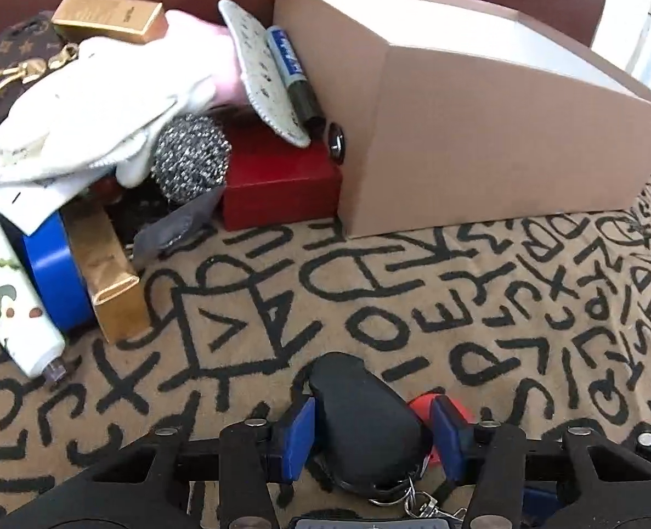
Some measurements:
distance from point column 560, row 14 to point column 67, row 355 (meters)	0.648
point column 262, row 314 vs point column 606, row 221 farther	point column 606, row 221
point column 421, row 38 observed depth (meters)	0.413
more distant: point column 560, row 14 or point column 388, row 146	point column 560, row 14
estimated depth of point column 67, row 355 (meters)	0.163
depth at point column 362, row 86 (meters)	0.190
